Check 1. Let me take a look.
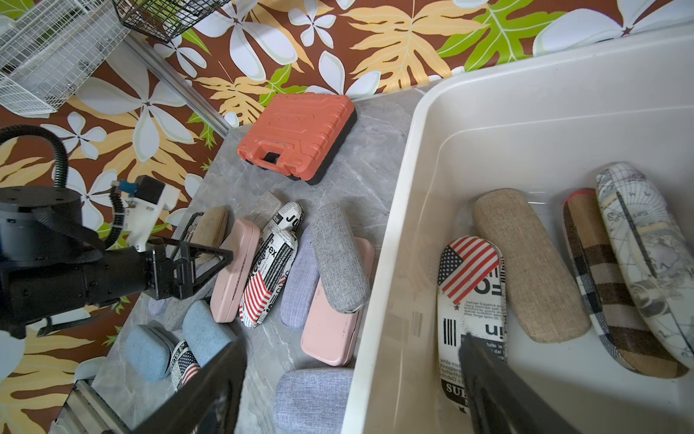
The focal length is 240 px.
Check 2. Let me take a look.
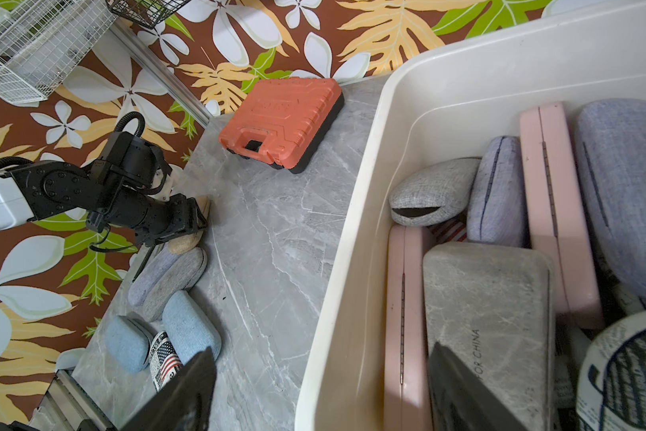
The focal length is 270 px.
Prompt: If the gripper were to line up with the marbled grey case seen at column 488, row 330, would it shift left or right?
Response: right

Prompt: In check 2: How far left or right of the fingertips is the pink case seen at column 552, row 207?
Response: 0.169 metres to the right

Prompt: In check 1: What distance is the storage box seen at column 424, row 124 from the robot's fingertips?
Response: ~0.191 metres

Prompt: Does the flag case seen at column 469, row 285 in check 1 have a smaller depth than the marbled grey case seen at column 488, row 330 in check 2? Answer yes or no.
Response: no

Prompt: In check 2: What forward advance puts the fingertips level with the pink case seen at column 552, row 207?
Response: ~0.111 metres

